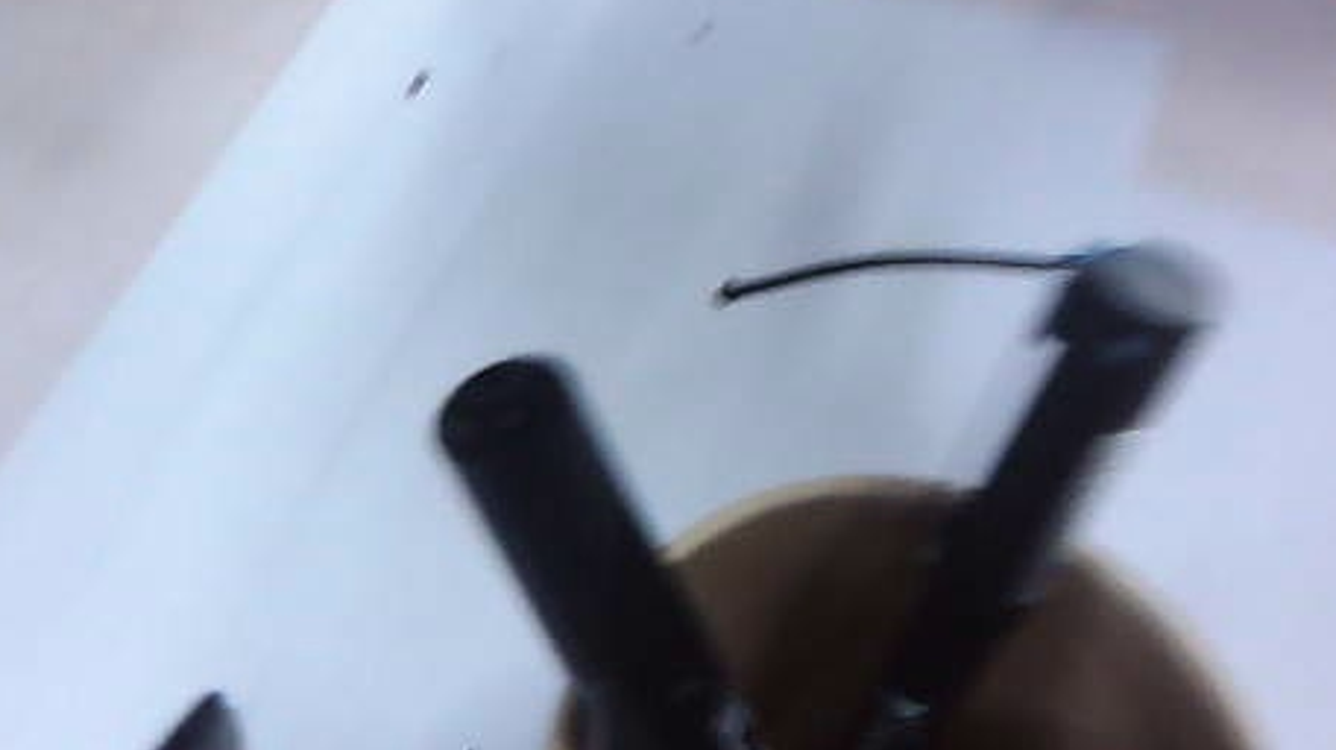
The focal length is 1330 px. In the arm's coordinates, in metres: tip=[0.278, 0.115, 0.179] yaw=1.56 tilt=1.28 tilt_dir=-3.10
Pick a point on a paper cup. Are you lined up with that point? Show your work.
Paper cup: pixel (1117, 660)
Where the gripper would land if it went straight down: below the picture
Offset right in the picture ≈ 0.063 m
Offset up in the picture ≈ 0.028 m
Picture right, in the arm's axes = (cos(yaw), sin(yaw)) = (cos(1.56), sin(1.56)) = (0.011, 1.000)
Picture up, in the arm's axes = (-sin(yaw), cos(yaw)) = (-1.000, 0.011)
Move = offset right × picture right + offset up × picture up = 0.063 × (0.011, 1.000) + 0.028 × (-1.000, 0.011) = (-0.027, 0.063) m
New position = tip + move = (0.278, 0.115) + (-0.027, 0.063) = (0.251, 0.178) m
Distance to move = √((-0.027)² + 0.063²) = 0.069 m
Lined up (within 0.02 m)? 0.069 ≥ 0.02, so no
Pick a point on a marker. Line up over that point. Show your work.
Marker: pixel (605, 587)
Where the gripper would land if it went straight down: below the picture
Offset right in the picture ≈ 0.009 m
Offset up in the picture ≈ 0.024 m
Picture right, in the arm's axes = (cos(yaw), sin(yaw)) = (cos(1.56), sin(1.56)) = (0.011, 1.000)
Picture up, in the arm's axes = (-sin(yaw), cos(yaw)) = (-1.000, 0.011)
Move = offset right × picture right + offset up × picture up = 0.009 × (0.011, 1.000) + 0.024 × (-1.000, 0.011) = (-0.024, 0.009) m
New position = tip + move = (0.278, 0.115) + (-0.024, 0.009) = (0.254, 0.124) m
Distance to move = √((-0.024)² + 0.009²) = 0.026 m
Lined up already (within 0.02 m)? 0.026 ≥ 0.02, so no
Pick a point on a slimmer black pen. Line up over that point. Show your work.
Slimmer black pen: pixel (1044, 440)
Where the gripper would land if it went straight down: below the picture
Offset right in the picture ≈ 0.055 m
Offset up in the picture ≈ 0.038 m
Picture right, in the arm's axes = (cos(yaw), sin(yaw)) = (cos(1.56), sin(1.56)) = (0.011, 1.000)
Picture up, in the arm's axes = (-sin(yaw), cos(yaw)) = (-1.000, 0.011)
Move = offset right × picture right + offset up × picture up = 0.055 × (0.011, 1.000) + 0.038 × (-1.000, 0.011) = (-0.037, 0.055) m
New position = tip + move = (0.278, 0.115) + (-0.037, 0.055) = (0.241, 0.170) m
Distance to move = √((-0.037)² + 0.055²) = 0.066 m
Lined up already (within 0.02 m)? 0.066 ≥ 0.02, so no
